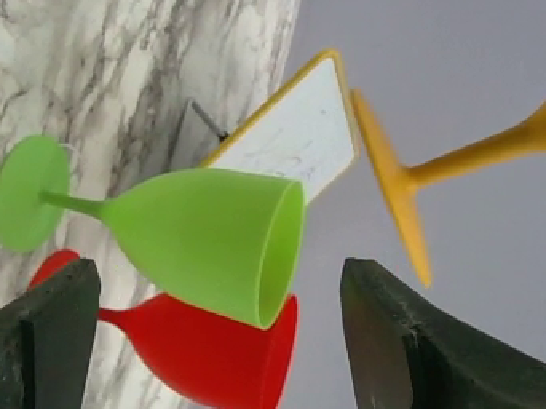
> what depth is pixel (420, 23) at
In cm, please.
About 88.2 centimetres from the camera.
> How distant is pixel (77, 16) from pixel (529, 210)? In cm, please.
Straight line: 59.5 centimetres.
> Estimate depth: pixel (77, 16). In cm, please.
39.6 centimetres.
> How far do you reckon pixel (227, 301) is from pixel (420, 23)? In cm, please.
Best guess: 67.8 centimetres.
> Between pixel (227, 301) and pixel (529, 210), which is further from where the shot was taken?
Pixel (529, 210) is more distant.
